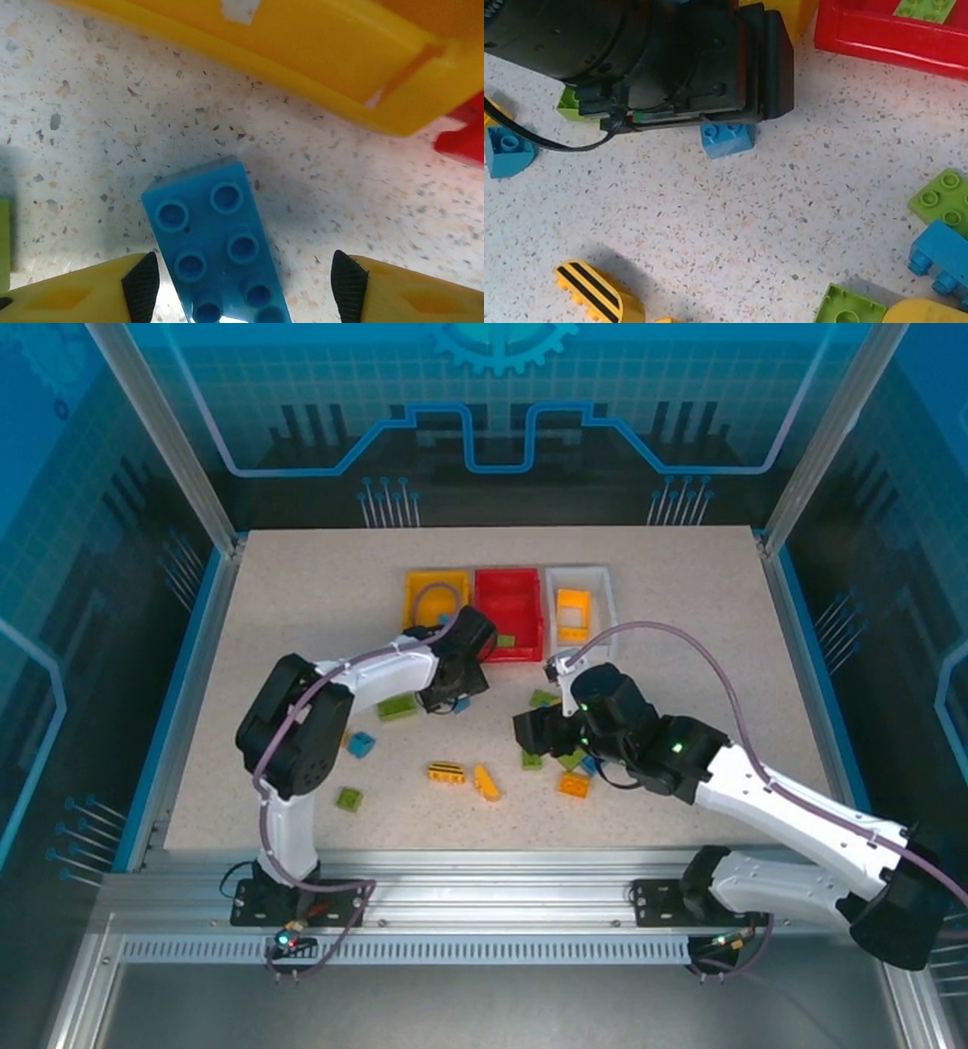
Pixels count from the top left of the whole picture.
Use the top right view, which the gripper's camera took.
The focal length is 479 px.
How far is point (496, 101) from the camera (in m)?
0.43
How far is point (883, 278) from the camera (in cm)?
27.3
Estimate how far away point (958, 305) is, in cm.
25.0
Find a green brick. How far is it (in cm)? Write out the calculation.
Location: (924, 4)
Endpoints: (902, 0), (950, 11)
Apparent span = √((950 - 902)² + (11 - 0)²) = 49 px
Physical span ≈ 3.1 cm
Depth = focal length × physical span / apparent span = 479 × 3.1 / 49 = 30.3 cm
